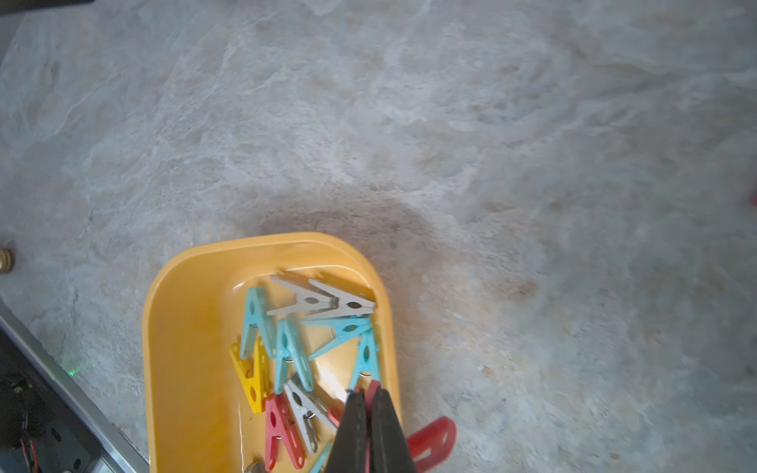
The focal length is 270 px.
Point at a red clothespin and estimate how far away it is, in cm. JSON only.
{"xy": [280, 429], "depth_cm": 20.9}
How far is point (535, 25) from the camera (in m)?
0.19
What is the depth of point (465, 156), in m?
0.20
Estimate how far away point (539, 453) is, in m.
0.19
